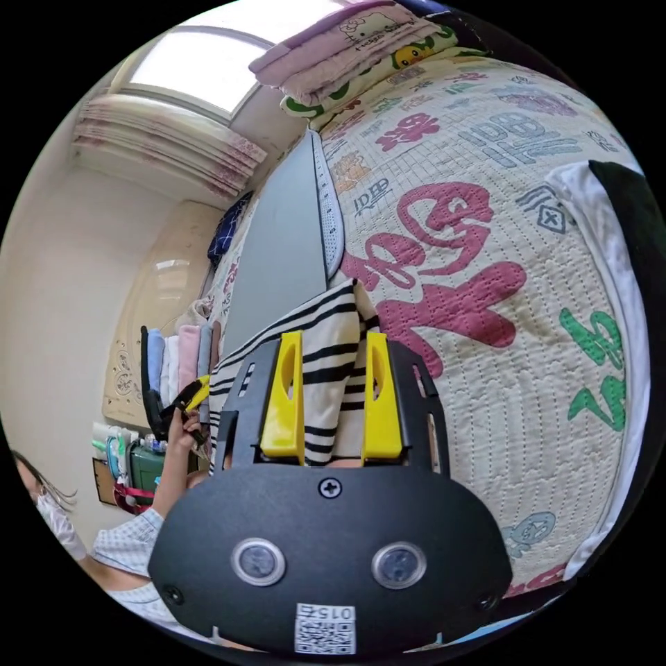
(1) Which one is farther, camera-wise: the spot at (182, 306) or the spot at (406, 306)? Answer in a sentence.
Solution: The spot at (182, 306) sits farther back.
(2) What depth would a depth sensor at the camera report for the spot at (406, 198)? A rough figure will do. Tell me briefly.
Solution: About 34cm from the camera.
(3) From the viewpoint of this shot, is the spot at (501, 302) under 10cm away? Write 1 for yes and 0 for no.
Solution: 0
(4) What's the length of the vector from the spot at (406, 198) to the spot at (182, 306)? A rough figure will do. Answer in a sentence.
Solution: I get 253cm.
